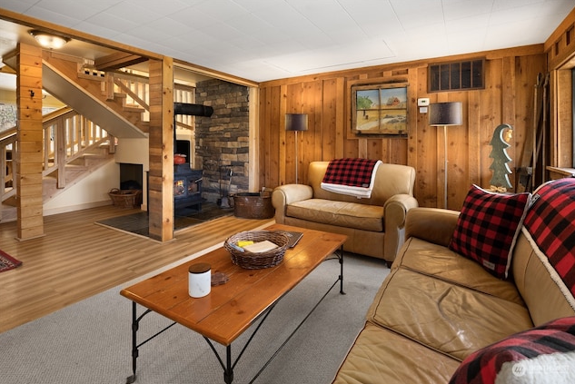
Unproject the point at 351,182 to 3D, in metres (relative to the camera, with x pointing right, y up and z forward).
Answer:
(0.79, 0.12, 3.81)

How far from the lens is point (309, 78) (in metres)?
4.71

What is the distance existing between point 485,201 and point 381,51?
7.67 feet

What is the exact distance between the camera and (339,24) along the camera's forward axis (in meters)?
2.77

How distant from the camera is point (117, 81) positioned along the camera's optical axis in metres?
4.95

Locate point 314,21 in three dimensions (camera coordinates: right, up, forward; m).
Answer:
(0.24, 1.49, 2.72)

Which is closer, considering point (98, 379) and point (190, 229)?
point (98, 379)

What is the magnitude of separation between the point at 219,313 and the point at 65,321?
56.6 inches

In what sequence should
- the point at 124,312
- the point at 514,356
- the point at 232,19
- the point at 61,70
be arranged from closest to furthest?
1. the point at 514,356
2. the point at 124,312
3. the point at 232,19
4. the point at 61,70

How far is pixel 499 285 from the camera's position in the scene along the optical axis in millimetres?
1557

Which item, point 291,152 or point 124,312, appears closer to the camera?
point 124,312

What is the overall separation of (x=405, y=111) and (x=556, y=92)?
4.85 feet

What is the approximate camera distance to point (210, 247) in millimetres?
3535

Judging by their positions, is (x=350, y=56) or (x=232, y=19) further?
(x=350, y=56)

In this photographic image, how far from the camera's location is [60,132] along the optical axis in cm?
501

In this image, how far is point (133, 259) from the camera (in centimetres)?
316

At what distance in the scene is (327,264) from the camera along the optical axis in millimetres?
3057

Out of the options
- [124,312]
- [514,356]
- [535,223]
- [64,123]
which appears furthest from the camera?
[64,123]

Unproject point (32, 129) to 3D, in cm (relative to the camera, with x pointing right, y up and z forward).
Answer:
(-304, 75, 371)

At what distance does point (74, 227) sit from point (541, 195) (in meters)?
5.01

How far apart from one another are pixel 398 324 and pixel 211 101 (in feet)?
17.9

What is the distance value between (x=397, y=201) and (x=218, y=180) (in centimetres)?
370

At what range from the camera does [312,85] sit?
186 inches
